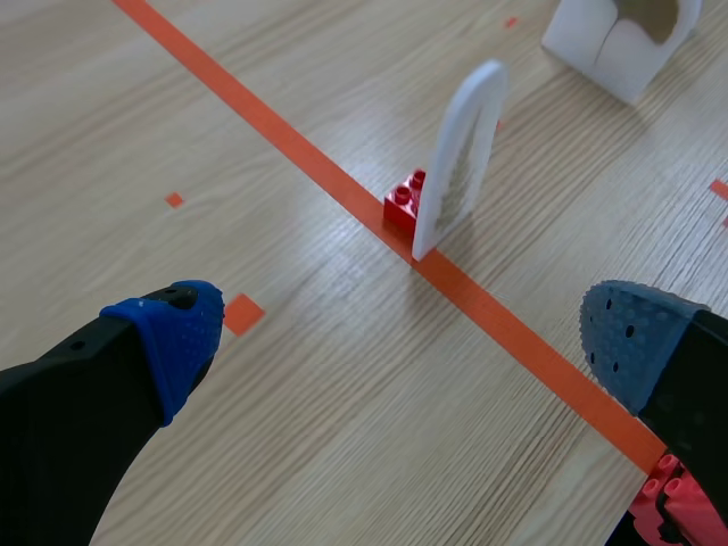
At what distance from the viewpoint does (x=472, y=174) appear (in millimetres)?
243

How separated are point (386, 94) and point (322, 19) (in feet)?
0.32

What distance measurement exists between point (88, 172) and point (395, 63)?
0.23 meters

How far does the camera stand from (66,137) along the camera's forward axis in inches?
11.67

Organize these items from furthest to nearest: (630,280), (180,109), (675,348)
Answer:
1. (180,109)
2. (630,280)
3. (675,348)

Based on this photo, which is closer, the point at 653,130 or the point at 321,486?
the point at 321,486

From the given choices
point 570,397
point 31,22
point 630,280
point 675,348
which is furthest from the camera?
point 31,22

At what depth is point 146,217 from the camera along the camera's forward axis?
272 mm

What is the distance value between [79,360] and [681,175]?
0.37 meters

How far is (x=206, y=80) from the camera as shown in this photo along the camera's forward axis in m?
0.33

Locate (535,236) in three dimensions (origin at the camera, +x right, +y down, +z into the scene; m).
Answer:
(0.105, -0.029, 0.279)

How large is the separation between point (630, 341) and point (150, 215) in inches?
10.49

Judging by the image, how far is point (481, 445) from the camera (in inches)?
8.82

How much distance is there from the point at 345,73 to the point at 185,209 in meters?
0.16

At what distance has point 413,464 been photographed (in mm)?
219

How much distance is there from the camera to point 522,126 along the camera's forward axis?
320 mm

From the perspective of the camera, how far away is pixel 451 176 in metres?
0.22

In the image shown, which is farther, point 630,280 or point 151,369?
point 630,280

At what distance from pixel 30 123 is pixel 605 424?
1.321ft

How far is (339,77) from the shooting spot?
0.33 m

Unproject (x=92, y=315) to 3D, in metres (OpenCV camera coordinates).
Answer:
(-0.151, 0.019, 0.244)

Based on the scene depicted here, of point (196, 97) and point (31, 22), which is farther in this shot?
point (31, 22)

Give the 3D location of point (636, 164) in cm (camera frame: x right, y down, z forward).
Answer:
(18.8, -8.2, 31.0)
